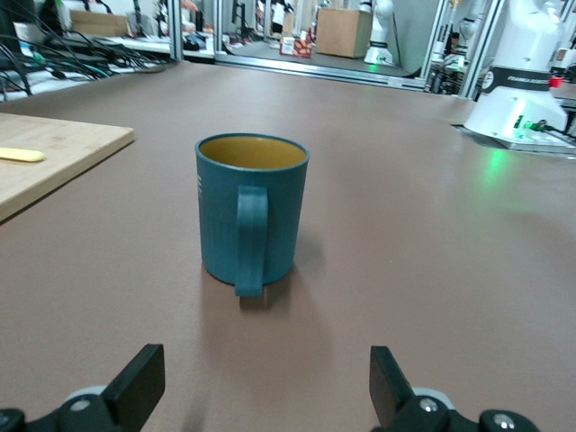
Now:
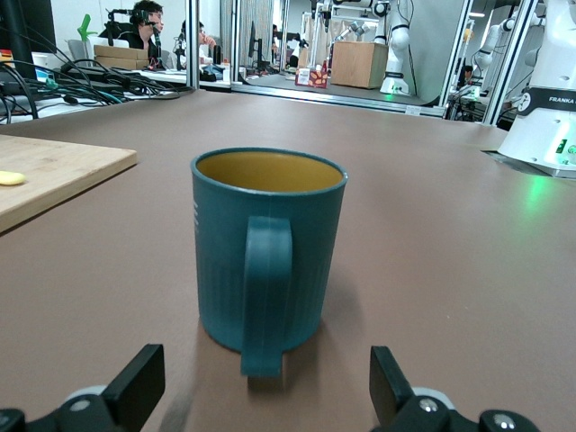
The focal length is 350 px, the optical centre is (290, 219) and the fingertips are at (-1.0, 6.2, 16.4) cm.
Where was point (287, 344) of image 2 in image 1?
[267, 278]
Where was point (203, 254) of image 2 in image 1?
[206, 213]
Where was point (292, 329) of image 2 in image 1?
[270, 267]
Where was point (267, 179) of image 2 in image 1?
[251, 158]
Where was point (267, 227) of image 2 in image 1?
[251, 193]
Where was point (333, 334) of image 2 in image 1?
[302, 274]
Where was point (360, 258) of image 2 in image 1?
[328, 219]
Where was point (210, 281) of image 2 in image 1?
[211, 233]
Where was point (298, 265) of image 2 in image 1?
[273, 221]
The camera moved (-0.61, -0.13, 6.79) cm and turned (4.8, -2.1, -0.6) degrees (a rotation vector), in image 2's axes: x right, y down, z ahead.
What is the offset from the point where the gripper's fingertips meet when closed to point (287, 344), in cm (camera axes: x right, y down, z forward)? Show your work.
Match in image 1: (267, 278)
Lens distortion: small
With the camera's turn undone = (267, 278) rotated by (-4.8, 2.1, 0.6) degrees = (279, 308)
Shift in y = 308 - 344 = -36 px
Pixels from centre = 308 - 219 = 89 px
Depth = (focal length × move down - pixels from centre × move ahead) / shift = (350 × (-0.13) - 89 × 6.79) / (-36) = (-45.5 - 604.31) / (-36) = -649.81 / (-36) = 18.1 cm
Right of the camera = (x - centre x) × depth / focal length = (287 - 290) × 18.1 / 350 = -0.2 cm
Down from the camera = (y - centre y) × depth / focal length = (344 - 219) × 18.1 / 350 = 6.5 cm
Offset = (right, down, depth) - fingertips = (-0.2, 6.5, 18.1) - (-1.0, 6.2, 16.4) = (0.8, 0.3, 1.7) cm
Would the fingertips close on that exact spot? no
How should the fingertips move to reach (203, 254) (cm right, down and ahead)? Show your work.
Match in image 1: (206, 213)
Lens distortion: small
With the camera's turn undone = (206, 213) rotated by (-4.8, 2.1, 0.6) degrees = (219, 241)
Shift in x = 219 - 203 = 16 px
Pixels from centre = 219 - 290 = -71 px
Depth = (focal length × move right - pixels from centre × move ahead) / shift = (350 × (-0.61) - (-71) × 6.79) / 16 = (-213.5 - (-482.09)) / 16 = 268.59 / 16 = 16.8 cm
Right of the camera = (x - centre x) × depth / focal length = (203 - 290) × 16.8 / 350 = -4.2 cm
Down from the camera = (y - centre y) × depth / focal length = (254 - 219) × 16.8 / 350 = 1.7 cm
Offset = (right, down, depth) - fingertips = (-4.2, 1.7, 16.8) - (-1.0, 6.2, 16.4) = (-3.2, -4.5, 0.4) cm
Would the fingertips close on that exact spot? no
